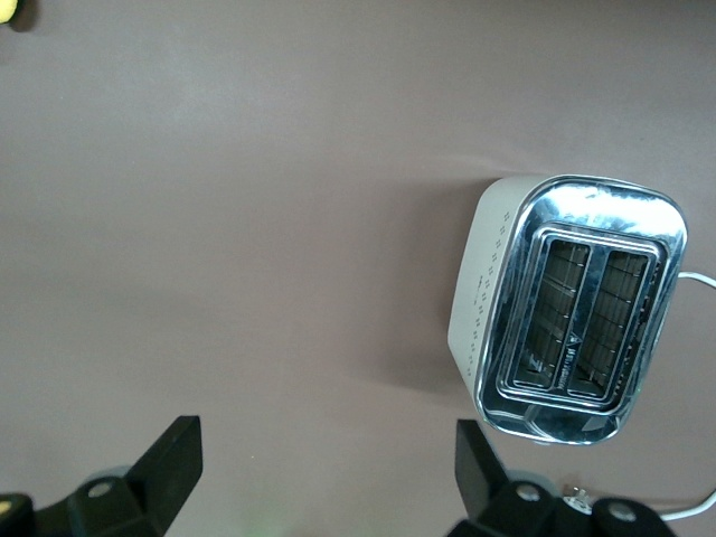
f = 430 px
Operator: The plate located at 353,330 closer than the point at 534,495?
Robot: I'd need a view that shows the plate, and this one doesn't.
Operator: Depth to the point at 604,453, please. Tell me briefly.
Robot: About 60.5 cm from the camera.
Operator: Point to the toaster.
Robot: 571,308
